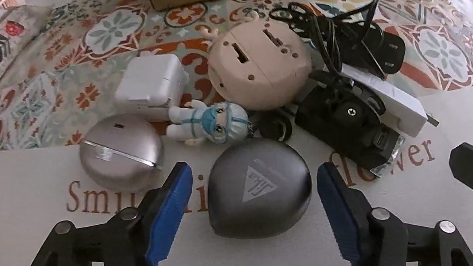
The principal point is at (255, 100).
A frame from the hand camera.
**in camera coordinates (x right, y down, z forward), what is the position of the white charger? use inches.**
-2.7, -0.6, 6.0

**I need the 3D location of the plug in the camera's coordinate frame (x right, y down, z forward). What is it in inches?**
2.4, -1.6, 5.8

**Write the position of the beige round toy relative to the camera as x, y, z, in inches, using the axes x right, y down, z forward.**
0.1, -0.9, 6.0

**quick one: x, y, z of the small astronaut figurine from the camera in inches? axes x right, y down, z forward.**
-0.9, 0.4, 5.5

